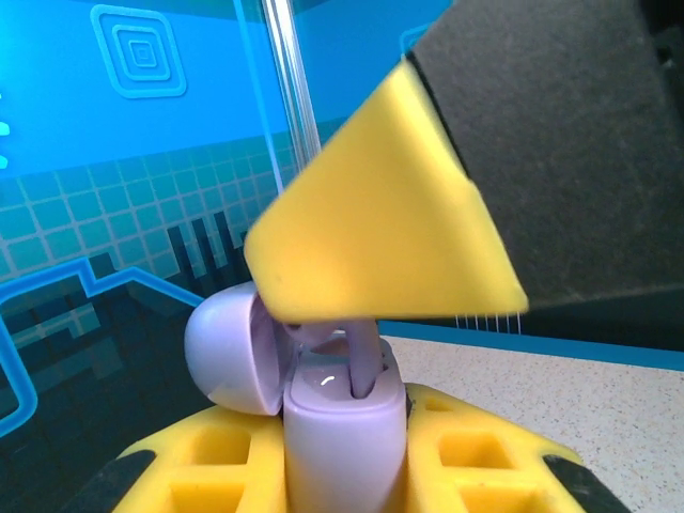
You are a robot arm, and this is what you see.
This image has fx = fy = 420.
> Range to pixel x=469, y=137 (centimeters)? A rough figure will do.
5 cm or so.
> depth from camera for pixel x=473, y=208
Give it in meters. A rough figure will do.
The camera is 0.05 m from pixel x=473, y=208.
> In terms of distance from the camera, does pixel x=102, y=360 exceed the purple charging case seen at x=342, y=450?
Yes.
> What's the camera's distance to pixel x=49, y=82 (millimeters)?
I'd say 481 mm.
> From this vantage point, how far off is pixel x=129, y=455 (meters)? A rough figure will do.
Roughly 0.06 m.
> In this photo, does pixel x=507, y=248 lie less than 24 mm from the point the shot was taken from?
No.
